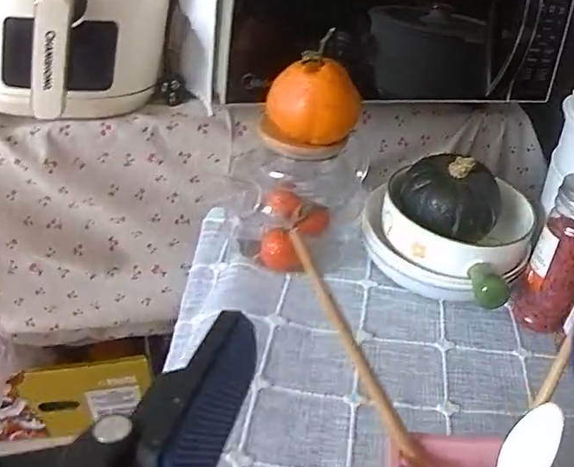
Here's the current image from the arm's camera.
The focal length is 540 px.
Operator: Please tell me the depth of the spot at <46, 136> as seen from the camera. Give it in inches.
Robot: 20.6 inches
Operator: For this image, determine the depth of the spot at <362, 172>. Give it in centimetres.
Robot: 66.1 centimetres
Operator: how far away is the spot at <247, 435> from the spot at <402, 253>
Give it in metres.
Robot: 0.222 metres
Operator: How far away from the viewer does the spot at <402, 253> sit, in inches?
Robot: 18.9 inches
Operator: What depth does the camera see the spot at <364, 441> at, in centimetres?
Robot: 35.4 centimetres
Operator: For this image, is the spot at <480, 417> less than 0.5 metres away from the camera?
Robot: yes
